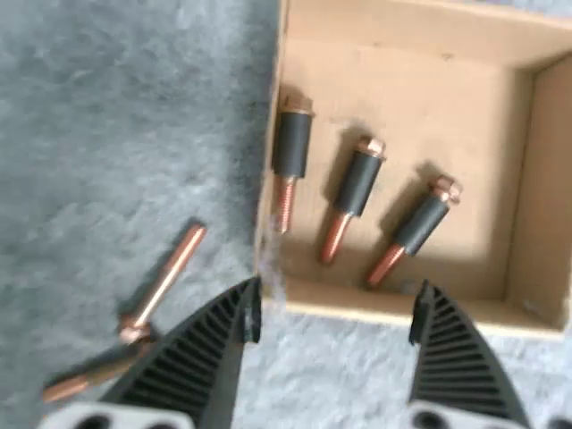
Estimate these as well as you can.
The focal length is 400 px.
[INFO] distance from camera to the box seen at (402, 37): 0.21 m
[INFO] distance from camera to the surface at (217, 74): 0.23 m
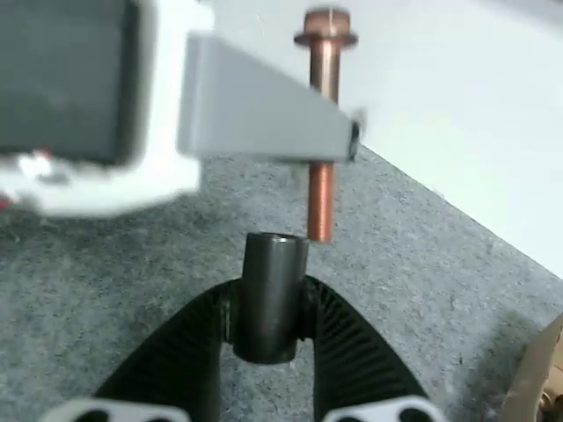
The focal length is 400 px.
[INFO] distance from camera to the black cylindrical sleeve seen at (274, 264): 0.12 m
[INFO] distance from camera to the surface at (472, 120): 0.44 m
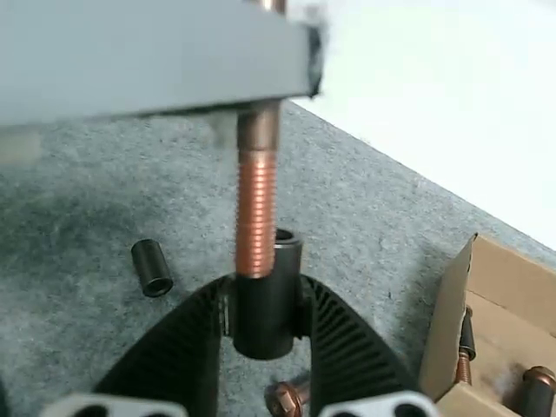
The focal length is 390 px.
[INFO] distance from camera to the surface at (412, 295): 0.30 m
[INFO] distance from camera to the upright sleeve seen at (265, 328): 0.11 m
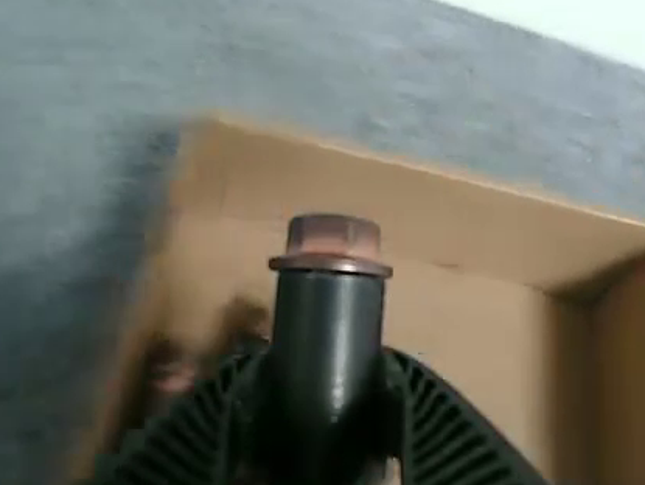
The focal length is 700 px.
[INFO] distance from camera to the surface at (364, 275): 0.12 m
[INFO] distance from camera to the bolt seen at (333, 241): 0.12 m
